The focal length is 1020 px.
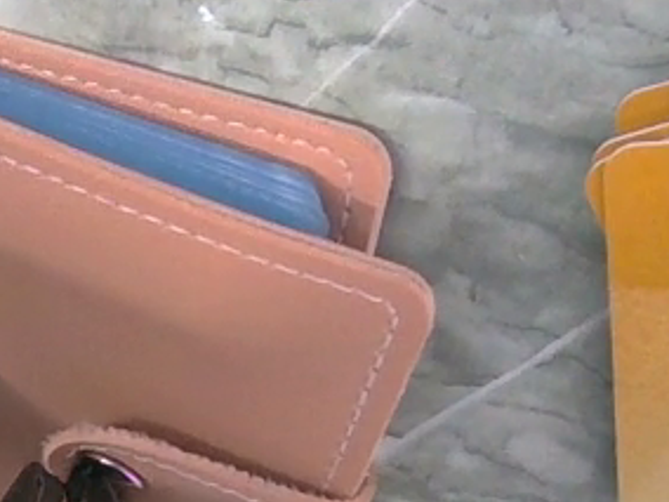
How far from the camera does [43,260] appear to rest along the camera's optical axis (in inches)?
4.93

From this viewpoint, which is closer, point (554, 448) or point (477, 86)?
point (477, 86)

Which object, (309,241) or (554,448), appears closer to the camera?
(309,241)

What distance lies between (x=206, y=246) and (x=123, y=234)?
0.035 ft

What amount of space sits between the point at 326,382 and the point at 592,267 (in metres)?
0.031

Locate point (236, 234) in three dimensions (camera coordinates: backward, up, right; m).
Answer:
(-0.113, 0.002, -0.011)

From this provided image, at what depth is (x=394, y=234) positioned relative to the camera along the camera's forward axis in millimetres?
122

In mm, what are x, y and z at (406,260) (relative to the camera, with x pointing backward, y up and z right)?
(-124, -1, 8)

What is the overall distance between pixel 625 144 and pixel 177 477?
0.067m

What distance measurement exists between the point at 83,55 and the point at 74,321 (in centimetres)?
3.4

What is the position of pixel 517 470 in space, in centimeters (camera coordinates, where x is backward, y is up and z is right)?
(-13.6, -2.8, 2.3)

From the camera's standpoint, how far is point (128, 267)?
12.1 cm

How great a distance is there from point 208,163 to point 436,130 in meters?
0.025

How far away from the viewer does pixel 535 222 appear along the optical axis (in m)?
0.116

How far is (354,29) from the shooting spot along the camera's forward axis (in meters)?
0.110

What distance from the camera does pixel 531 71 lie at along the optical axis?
0.352ft

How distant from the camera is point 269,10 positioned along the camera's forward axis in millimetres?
111

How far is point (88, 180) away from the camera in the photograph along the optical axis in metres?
0.116

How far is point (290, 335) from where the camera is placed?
0.386 feet
